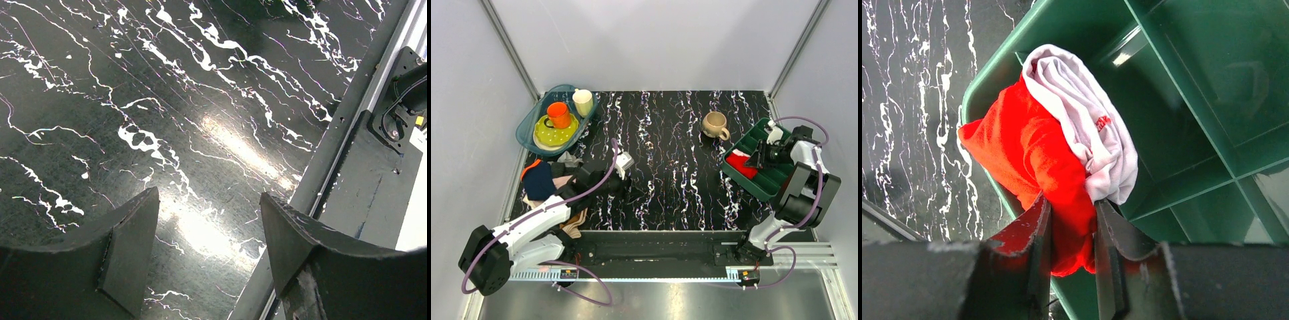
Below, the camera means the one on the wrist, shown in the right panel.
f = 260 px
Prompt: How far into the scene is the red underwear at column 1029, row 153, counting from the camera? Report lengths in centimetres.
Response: 12.6 cm

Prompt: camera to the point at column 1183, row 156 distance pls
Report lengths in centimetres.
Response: 18.9 cm

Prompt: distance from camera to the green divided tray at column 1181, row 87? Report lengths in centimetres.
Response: 12.6 cm

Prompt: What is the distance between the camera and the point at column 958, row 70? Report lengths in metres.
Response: 0.279 m

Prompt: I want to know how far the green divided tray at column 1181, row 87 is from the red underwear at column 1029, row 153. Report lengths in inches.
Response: 3.2 in

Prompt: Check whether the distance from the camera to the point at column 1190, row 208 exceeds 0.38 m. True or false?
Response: false

